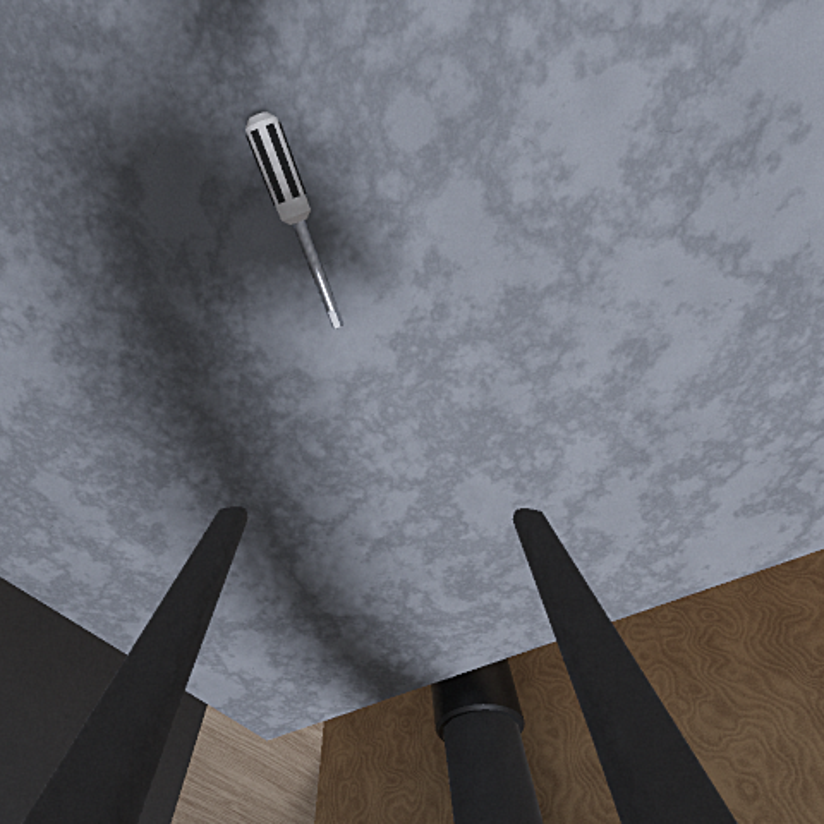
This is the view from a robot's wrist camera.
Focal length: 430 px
how far is the screwdriver in front of gripper along the direction its pointing
about 13 centimeters
how far left right up down to get on the screwdriver
left by 4 centimeters, up by 7 centimeters
Please estimate the fingertips' distance from the spot at (x=351, y=361).
about 15 centimeters
Determine the lateral and vertical displacement of the end effector required to align it with the spot at (x=115, y=187) in the gripper's frame.
left by 13 centimeters, up by 7 centimeters
State the lateral offset of the spot at (x=567, y=467) with respect to the gripper tips.
right by 13 centimeters
In the approach direction, what's the distance between the fingertips and the spot at (x=115, y=187)?
about 15 centimeters
If we only count the gripper's forward direction, how far is the spot at (x=567, y=467) from the fingertips?
about 15 centimeters
